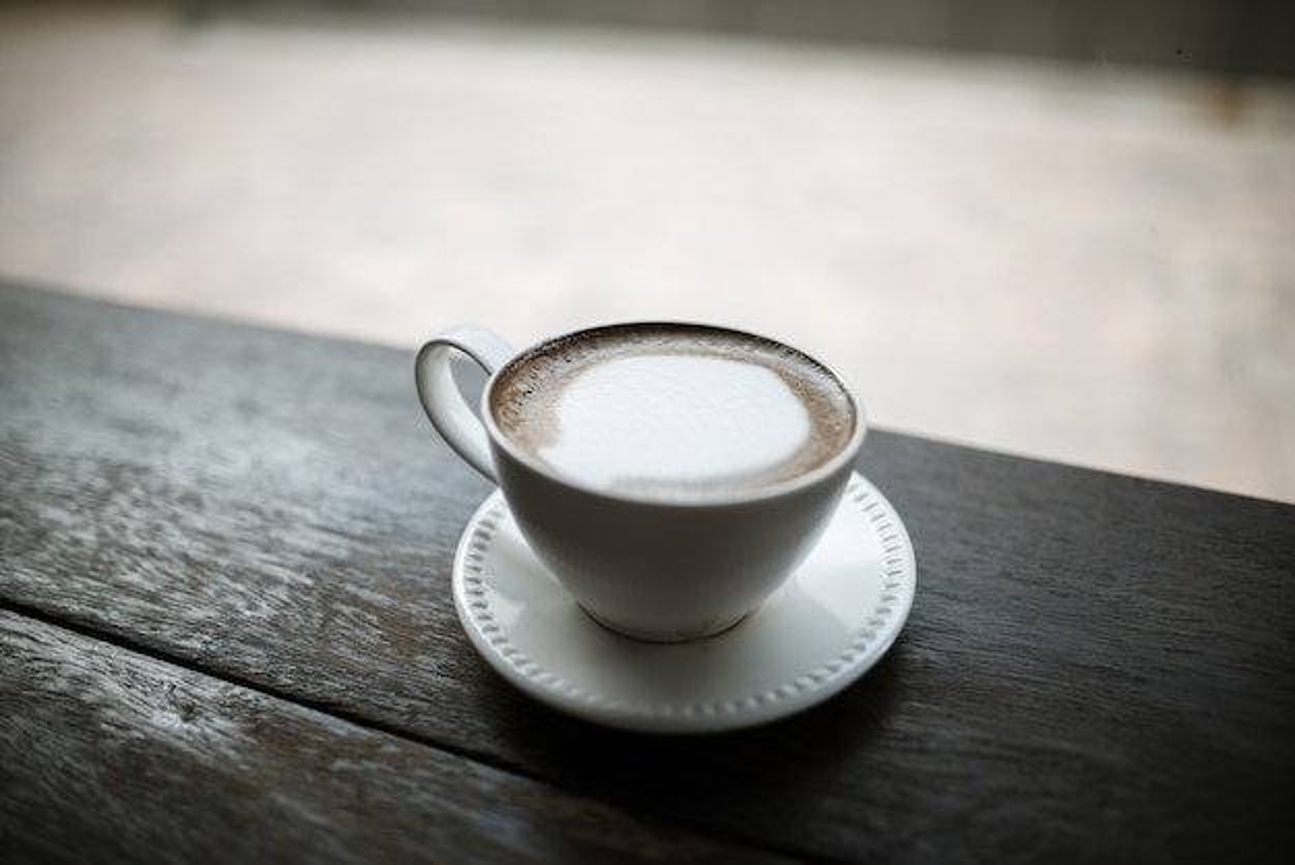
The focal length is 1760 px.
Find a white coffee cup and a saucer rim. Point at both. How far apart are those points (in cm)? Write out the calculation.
White coffee cup: pixel (656, 460), depth ≈ 49.9 cm
Saucer rim: pixel (694, 712), depth ≈ 48.0 cm
Difference across the image ≈ 6.9 cm
Depth difference = 49.9 - 48.0 = 1.9 cm
Total distance = sqrt(difference across the image^2 + depth difference^2) = sqrt(6.9^2 + 1.9^2) = 7.2 cm
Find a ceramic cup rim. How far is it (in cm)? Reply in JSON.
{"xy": [691, 497], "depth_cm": 47.7}
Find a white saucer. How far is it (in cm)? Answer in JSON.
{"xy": [702, 669], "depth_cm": 50.0}
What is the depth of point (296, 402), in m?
0.672
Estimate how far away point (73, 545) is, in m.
0.575
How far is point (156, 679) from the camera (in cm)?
51.4
